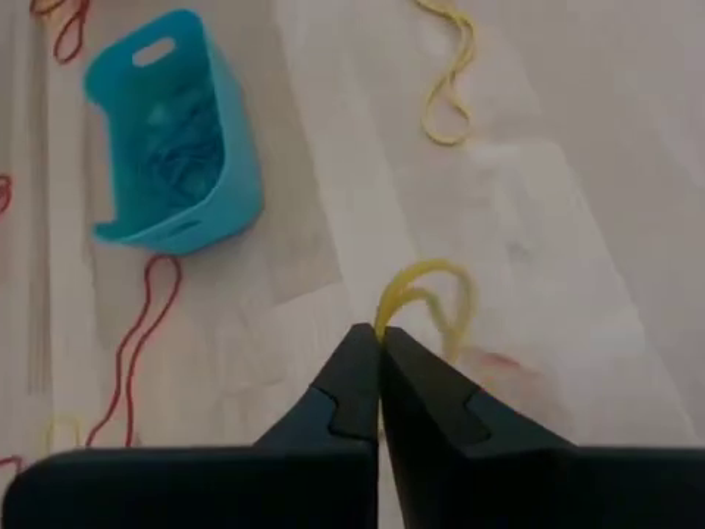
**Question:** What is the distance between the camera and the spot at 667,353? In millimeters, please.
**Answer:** Roughly 230mm.

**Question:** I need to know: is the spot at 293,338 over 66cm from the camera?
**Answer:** No.

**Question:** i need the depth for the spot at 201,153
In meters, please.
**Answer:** That's 0.347m.

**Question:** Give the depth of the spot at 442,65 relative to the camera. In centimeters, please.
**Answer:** Estimated at 31.1cm.

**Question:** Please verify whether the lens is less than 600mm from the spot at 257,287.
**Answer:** Yes.

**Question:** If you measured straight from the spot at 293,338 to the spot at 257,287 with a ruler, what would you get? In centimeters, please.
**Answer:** Estimated: 4.3cm.

